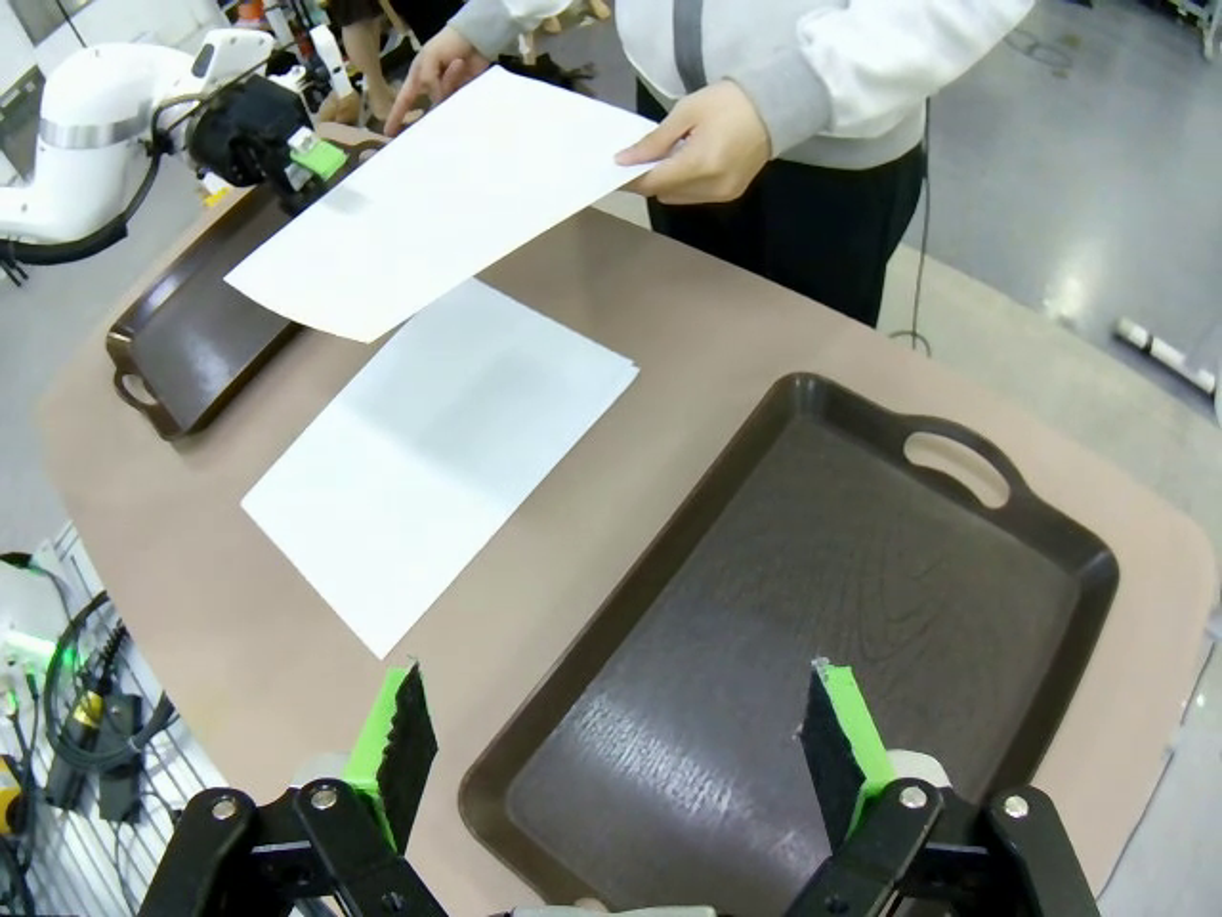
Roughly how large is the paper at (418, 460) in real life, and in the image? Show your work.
True size ≈ 29.4 cm
Opposite edges: (309, 582), (546, 319)
Size in the image = sqrt((546 - 309)^2 + (582 - 319)^2) = 354 px
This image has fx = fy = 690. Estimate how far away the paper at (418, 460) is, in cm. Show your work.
Depth = focal length * true size / size in the image = 690 * 29.4 / 354 = 57.3 cm
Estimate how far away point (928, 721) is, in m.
0.38
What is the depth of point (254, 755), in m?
0.44
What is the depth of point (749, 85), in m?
0.43
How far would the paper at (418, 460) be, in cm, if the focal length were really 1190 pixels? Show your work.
Depth = focal length * true size / size in the image = 1190 * 29.4 / 354 = 98.8 cm
